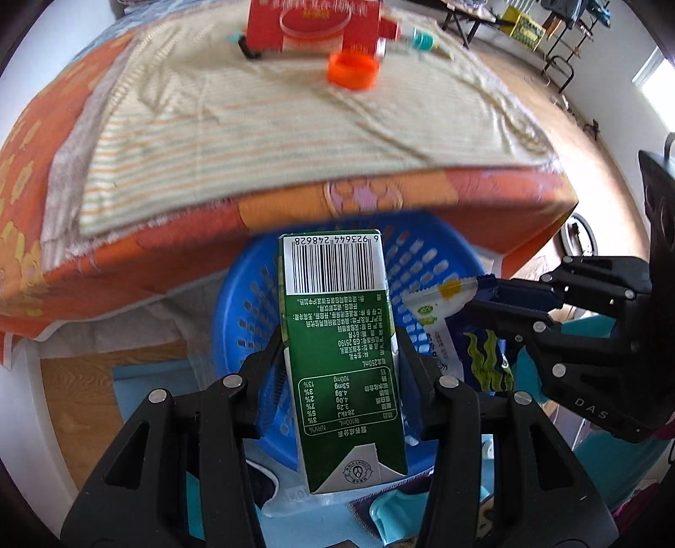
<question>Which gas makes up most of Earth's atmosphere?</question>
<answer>Nitrogen</answer>
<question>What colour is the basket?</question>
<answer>Blue</answer>
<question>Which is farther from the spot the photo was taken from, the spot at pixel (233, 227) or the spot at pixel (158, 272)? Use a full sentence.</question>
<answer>Ranking the spot at pixel (233, 227) and the spot at pixel (158, 272) by depth, the farther comes out as the spot at pixel (158, 272).</answer>
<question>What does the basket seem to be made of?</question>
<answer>Plastic</answer>
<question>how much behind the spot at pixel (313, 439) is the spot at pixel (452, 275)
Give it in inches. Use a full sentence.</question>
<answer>Along the optical axis, the spot at pixel (452, 275) is offset behind the spot at pixel (313, 439) by 7.0 inches.</answer>
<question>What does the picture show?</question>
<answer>Black gripper jaws hold a green and white carton with a barcode above a blue basket, beside a surface covered with patterned and striped cloths.</answer>
